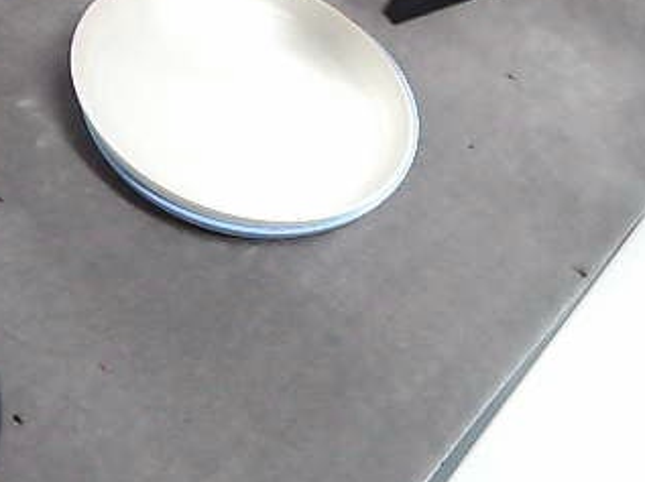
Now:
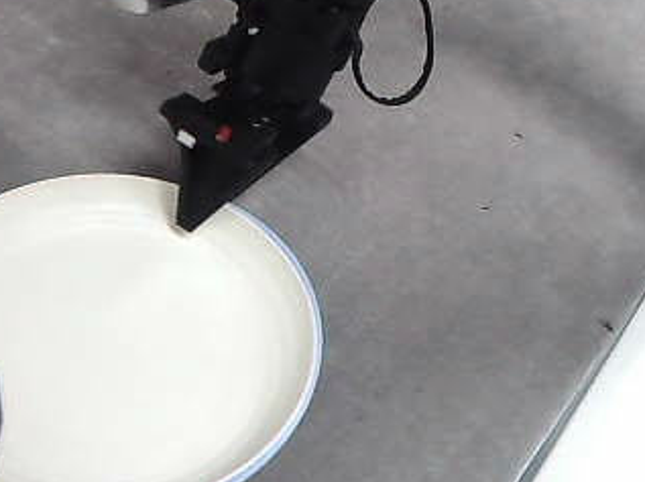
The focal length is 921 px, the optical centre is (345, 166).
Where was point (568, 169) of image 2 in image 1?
[557, 115]
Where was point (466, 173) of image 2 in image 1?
[455, 110]
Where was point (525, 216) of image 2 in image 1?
[510, 158]
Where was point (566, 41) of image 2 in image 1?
out of view
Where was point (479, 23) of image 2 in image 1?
out of view
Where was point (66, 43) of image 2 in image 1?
out of view
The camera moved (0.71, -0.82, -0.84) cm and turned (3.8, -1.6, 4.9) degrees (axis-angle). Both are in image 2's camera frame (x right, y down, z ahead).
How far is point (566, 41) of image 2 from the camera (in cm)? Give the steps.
Same point in image 1: out of view, so can't triangulate
Estimated depth ≈ 74.0 cm
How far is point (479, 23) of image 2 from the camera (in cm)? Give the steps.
Same point in image 1: out of view, so can't triangulate
Estimated depth ≈ 73.8 cm
